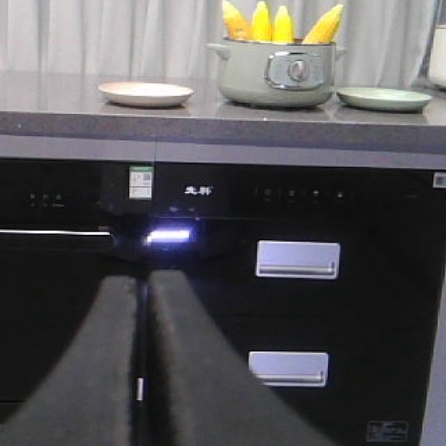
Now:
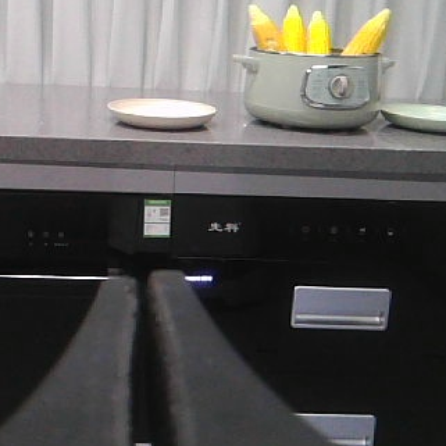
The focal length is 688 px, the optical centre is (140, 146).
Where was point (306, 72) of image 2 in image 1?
[269, 58]
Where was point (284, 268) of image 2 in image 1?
[249, 226]
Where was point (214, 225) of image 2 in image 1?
[190, 189]
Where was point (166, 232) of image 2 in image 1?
[148, 195]
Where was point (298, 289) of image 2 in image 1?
[261, 243]
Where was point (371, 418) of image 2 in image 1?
[325, 356]
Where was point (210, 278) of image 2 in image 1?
[187, 234]
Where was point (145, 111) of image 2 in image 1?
[131, 92]
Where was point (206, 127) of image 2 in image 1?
[184, 105]
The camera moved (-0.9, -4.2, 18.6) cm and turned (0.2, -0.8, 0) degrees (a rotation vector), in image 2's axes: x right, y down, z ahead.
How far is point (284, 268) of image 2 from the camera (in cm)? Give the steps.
Match in image 1: (249, 226)
Lens distortion: small
Corrected for the turn = (249, 226) rotated by (-0.2, 0.8, 0) degrees = (259, 229)
Shift in y = 229 - 268 = -39 px
Pixels from centre = 229 - 146 = 83 px
Depth = (focal length × move down - pixels from centre × move ahead) / shift = (688 × (-4.2) - 83 × 18.6) / (-39) = (-2889.6 - 1543.8) / (-39) = -4433.4 / (-39) = 113.7 cm
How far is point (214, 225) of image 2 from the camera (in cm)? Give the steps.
Match in image 1: (190, 189)
Lens distortion: small
Corrected for the turn = (190, 189) rotated by (-0.2, 0.8, 0) degrees = (200, 191)
Shift in y = 191 - 225 = -34 px
Pixels from centre = 191 - 146 = 45 px
Depth = (focal length × move down - pixels from centre × move ahead) / shift = (688 × (-4.2) - 45 × 18.6) / (-34) = (-2889.6 - 837) / (-34) = -3726.6 / (-34) = 109.6 cm
